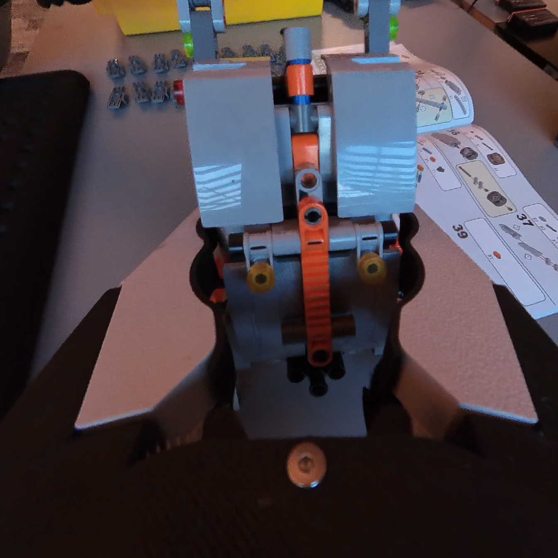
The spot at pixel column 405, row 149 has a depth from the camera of 0.088 m.
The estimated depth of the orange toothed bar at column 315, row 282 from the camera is 0.103 m.
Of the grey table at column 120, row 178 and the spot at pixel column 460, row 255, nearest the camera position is the spot at pixel column 460, row 255.
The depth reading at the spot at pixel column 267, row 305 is 0.113 m.
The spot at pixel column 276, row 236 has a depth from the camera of 0.097 m.
